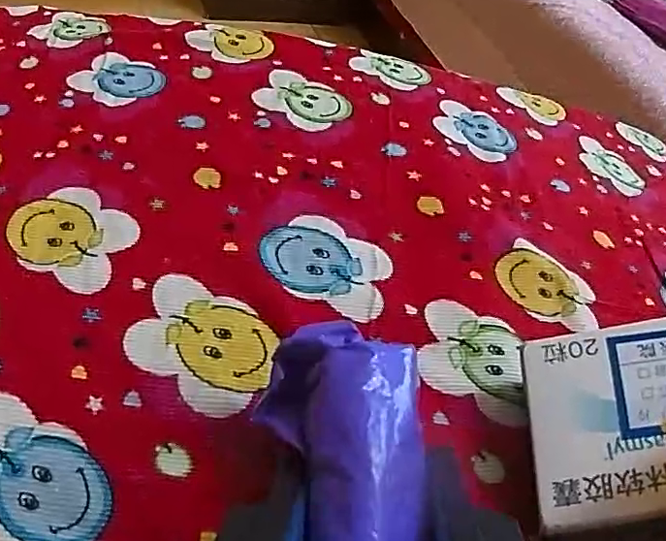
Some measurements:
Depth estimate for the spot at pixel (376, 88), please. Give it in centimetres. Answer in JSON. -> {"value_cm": 24.8}
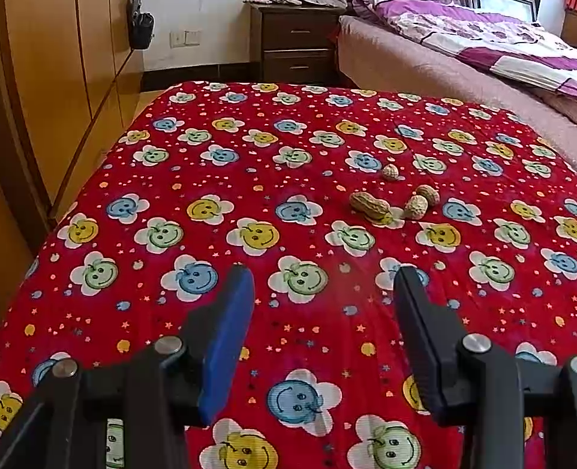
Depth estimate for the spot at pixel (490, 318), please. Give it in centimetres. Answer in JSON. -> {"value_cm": 21.6}
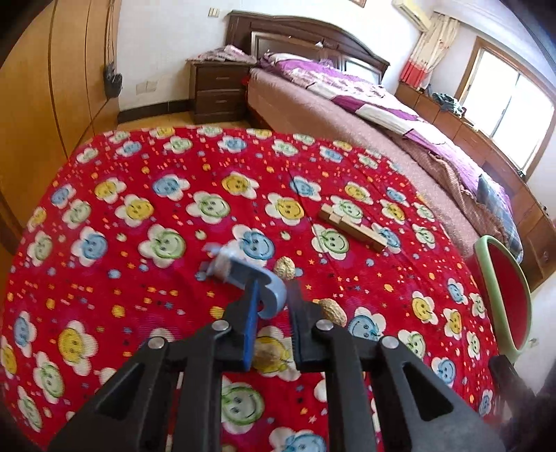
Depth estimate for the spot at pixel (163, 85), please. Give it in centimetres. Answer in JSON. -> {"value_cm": 129.2}
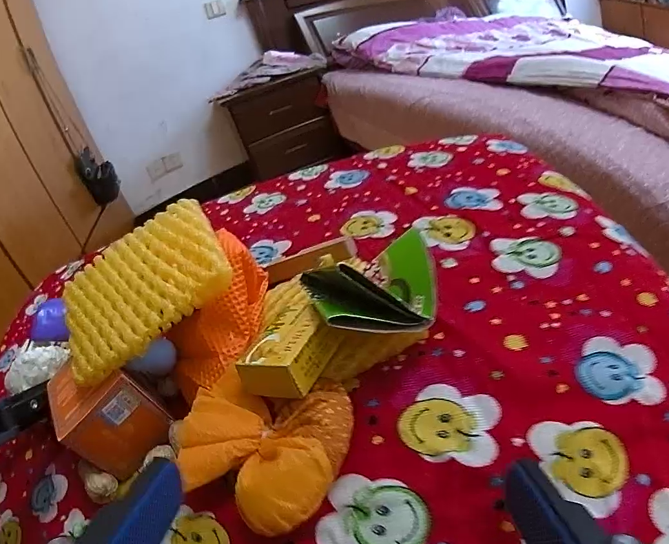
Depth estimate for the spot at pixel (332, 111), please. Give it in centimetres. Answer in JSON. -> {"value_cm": 161.4}
